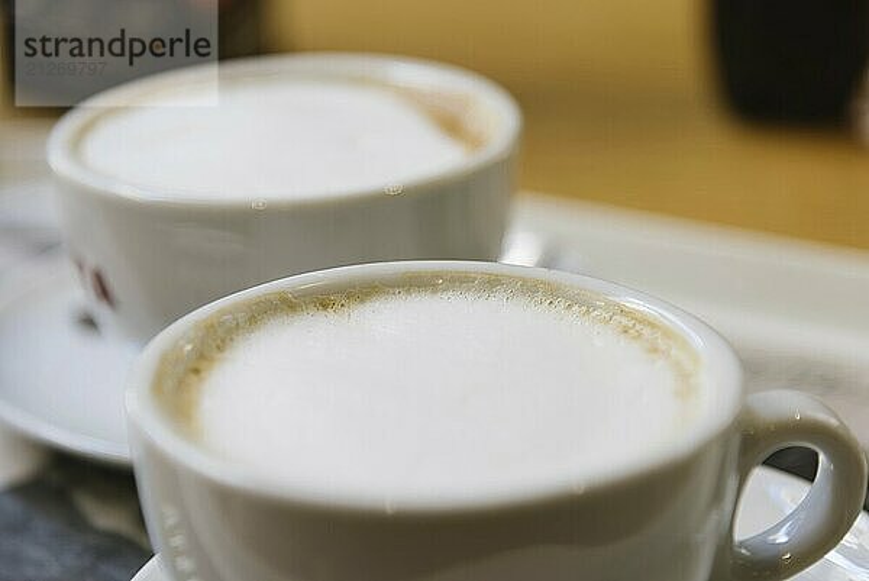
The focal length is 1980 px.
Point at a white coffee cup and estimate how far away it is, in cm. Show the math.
Position in the image: (278, 232)
Endpoints: (65, 241), (513, 154)
Apparent span = sqrt((513 - 65)^2 + (241 - 154)^2) = 456 px
Real span: about 10.4 cm
Distance from the camera = focal length * real span / apparent span = 1980 * 10.4 / 456 = 45.2 cm
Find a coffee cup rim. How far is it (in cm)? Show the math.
Position in the image: (448, 504)
Endpoints: (126, 413), (739, 383)
Apparent span = sqrt((739 - 126)^2 + (413 - 383)^2) = 614 px
Real span: about 9.8 cm
Distance from the camera = focal length * real span / apparent span = 1980 * 9.8 / 614 = 31.6 cm
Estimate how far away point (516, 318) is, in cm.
35.5
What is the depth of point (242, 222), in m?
0.43
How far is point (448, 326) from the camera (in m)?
0.35
